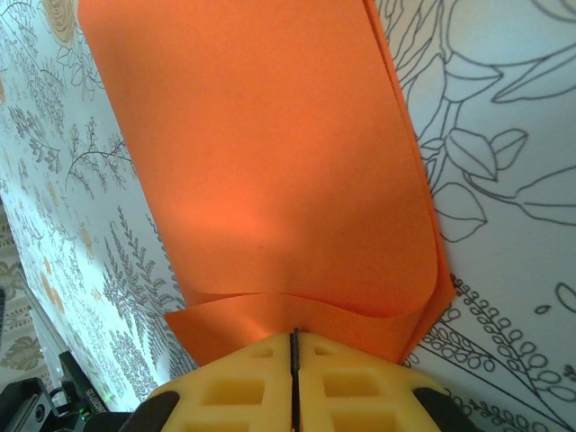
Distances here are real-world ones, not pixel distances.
**How far is pixel column 416, row 211 from pixel column 296, row 197? Reply in plain English.**
The distance is about 27 mm.

**I need to know if pixel column 148, row 261 is closer than 350 mm to the camera.**
Yep.

**How far off is pixel column 117, row 271 from pixel column 148, row 261? Reply in plain English.**
That's roughly 48 mm.

**Please tell me the depth of pixel column 296, row 197 as seen from the camera. Reply in plain English.**
That's 78 mm.

**Taking depth into account, what's the distance between pixel column 121, row 41 and pixel column 279, row 106? Reply in plain English.**
About 71 mm.

